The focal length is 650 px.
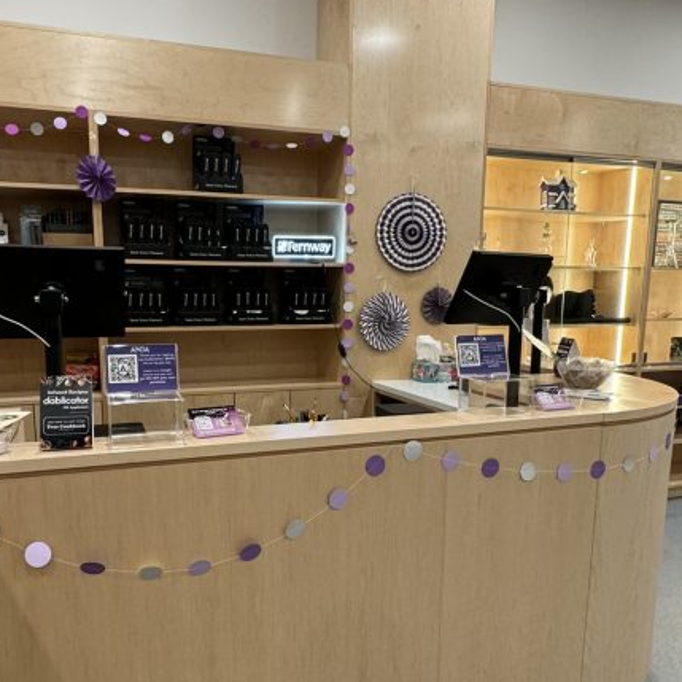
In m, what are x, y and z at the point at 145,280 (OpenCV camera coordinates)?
(-0.97, -0.29, 3.15)

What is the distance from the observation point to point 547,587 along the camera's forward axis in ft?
5.98

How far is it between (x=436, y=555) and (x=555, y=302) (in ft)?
9.20

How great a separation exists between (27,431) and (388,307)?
1916mm

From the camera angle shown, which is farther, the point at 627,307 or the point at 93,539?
the point at 627,307

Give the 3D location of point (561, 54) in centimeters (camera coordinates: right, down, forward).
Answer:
(138, -179, 442)

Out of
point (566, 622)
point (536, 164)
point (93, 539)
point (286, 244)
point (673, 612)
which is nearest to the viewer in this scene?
point (93, 539)

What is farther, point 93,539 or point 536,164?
point 536,164

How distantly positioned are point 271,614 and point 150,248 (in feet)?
6.92

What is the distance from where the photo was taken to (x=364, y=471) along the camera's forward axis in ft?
5.10

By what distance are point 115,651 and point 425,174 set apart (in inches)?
114

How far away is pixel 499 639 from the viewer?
1762 mm

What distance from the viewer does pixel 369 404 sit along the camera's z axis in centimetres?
356

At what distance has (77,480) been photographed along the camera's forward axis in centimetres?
128

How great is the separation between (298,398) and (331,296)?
0.58 m

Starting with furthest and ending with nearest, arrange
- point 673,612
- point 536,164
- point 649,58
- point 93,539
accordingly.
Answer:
point 649,58
point 536,164
point 673,612
point 93,539

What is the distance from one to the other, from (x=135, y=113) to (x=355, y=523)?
2245 mm

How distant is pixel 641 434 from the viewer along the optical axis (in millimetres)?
1947

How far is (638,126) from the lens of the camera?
410 centimetres

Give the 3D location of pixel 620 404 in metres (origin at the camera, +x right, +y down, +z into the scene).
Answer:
(0.82, 0.20, 1.99)

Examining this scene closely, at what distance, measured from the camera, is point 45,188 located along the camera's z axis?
9.42 feet

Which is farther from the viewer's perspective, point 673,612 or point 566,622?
point 673,612

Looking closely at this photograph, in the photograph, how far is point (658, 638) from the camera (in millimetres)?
2583
